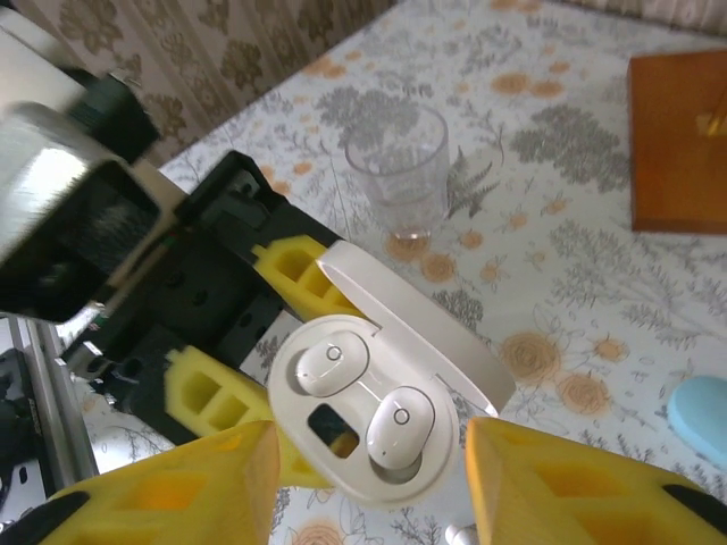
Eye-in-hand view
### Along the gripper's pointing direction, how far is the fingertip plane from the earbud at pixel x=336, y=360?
3.2 centimetres

